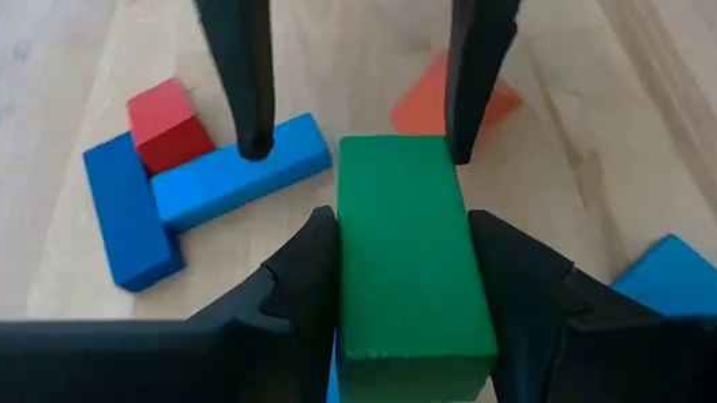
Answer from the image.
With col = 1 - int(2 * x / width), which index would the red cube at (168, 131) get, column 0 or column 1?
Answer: Column 1.
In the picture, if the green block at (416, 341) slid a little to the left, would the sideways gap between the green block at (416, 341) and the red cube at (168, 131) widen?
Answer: No.
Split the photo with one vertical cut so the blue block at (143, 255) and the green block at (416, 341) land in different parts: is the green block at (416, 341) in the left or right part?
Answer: Right.
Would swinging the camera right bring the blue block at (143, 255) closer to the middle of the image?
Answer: No.
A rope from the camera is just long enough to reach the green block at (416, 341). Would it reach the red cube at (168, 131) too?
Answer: No.
